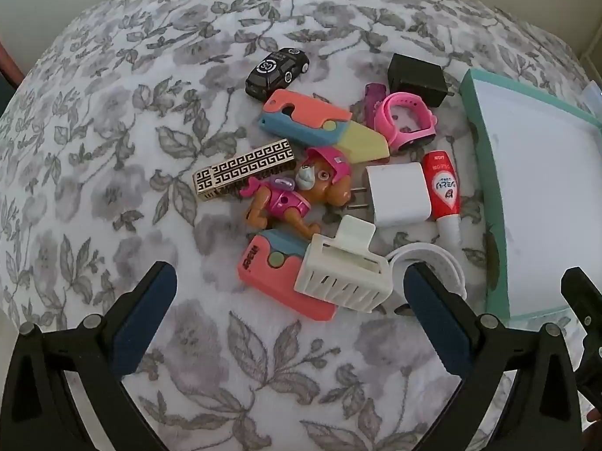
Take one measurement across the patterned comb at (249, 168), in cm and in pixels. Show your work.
True span ≈ 8.0 cm
Endpoints: (195, 190), (292, 152)
Span in pixels = sqrt((292 - 195)^2 + (190 - 152)^2) = 104 px
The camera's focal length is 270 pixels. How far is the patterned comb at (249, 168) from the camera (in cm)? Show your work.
Depth = focal length * true span / span in pixels = 270 * 8.0 / 104 = 20.8 cm
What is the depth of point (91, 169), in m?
0.234
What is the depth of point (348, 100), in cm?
23.6
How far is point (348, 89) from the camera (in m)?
0.241
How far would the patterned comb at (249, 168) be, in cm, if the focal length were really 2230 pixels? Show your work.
Depth = focal length * true span / span in pixels = 2230 * 8.0 / 104 = 171.5 cm
